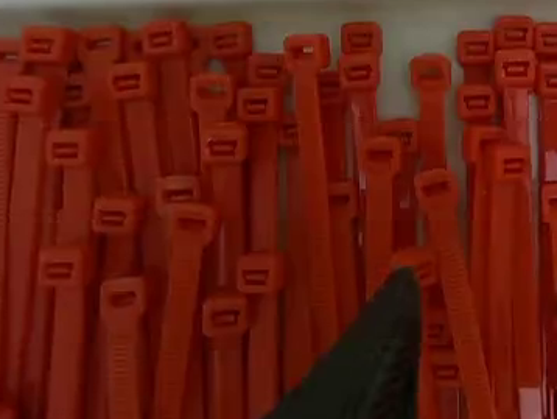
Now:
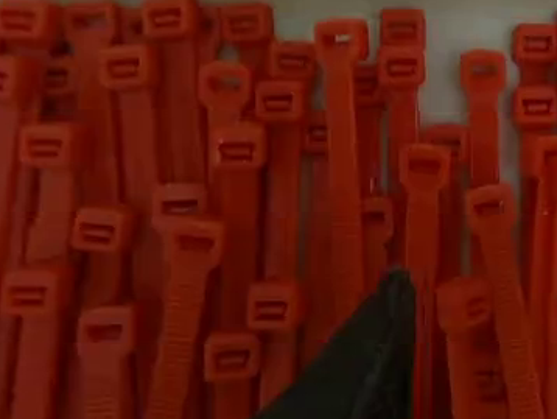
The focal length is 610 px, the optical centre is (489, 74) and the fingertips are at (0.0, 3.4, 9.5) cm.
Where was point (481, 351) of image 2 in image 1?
[432, 308]
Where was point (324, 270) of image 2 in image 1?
[300, 244]
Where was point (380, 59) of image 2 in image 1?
[341, 67]
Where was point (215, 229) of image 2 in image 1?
[207, 212]
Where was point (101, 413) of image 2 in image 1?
[122, 365]
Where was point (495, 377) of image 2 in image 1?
[444, 329]
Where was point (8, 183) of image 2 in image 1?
[38, 180]
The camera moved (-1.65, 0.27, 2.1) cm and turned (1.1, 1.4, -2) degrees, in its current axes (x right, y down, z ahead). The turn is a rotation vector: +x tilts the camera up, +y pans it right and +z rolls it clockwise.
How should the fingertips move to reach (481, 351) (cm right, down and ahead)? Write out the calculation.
In image 1: (432, 308)
Lens distortion: small
Without the rotation = (432, 308) rotated by (-1.1, -1.4, 2) degrees = (408, 320)
Disparity in x = 408 - 481 = -73 px
Pixels from centre = 408 - 489 = -81 px
Depth = (focal length × move right - pixels from centre × move ahead) / disparity = (610 × (-1.65) - (-81) × 2.1) / (-73) = (-1006.5 - (-170.1)) / (-73) = -836.4 / (-73) = 11.5 cm
Right of the camera = (x - centre x) × depth / focal length = (481 - 489) × 11.5 / 610 = -0.2 cm
Down from the camera = (y - centre y) × depth / focal length = (351 - 74) × 11.5 / 610 = 5.2 cm
From the fingertips = (right, down, depth) - fingertips = (-0.2, 5.2, 11.5) - (0.0, 3.4, 9.5) = (-0.2, 1.8, 2.0) cm
Between the fingers? no
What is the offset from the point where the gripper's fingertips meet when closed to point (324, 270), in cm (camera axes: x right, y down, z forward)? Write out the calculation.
In image 1: (300, 244)
Lens distortion: small
Without the rotation = (300, 244) rotated by (-1.1, -1.4, 2) degrees = (276, 251)
Disparity in x = 276 - 324 = -48 px
Pixels from centre = 276 - 489 = -213 px
Depth = (focal length × move right - pixels from centre × move ahead) / disparity = (610 × (-1.65) - (-213) × 2.1) / (-48) = (-1006.5 - (-447.3)) / (-48) = -559.2 / (-48) = 11.7 cm
Right of the camera = (x - centre x) × depth / focal length = (324 - 489) × 11.7 / 610 = -3.2 cm
Down from the camera = (y - centre y) × depth / focal length = (270 - 74) × 11.7 / 610 = 3.8 cm
From the fingertips = (right, down, depth) - fingertips = (-3.2, 3.8, 11.7) - (0.0, 3.4, 9.5) = (-3.2, 0.4, 2.2) cm
Between the fingers? no
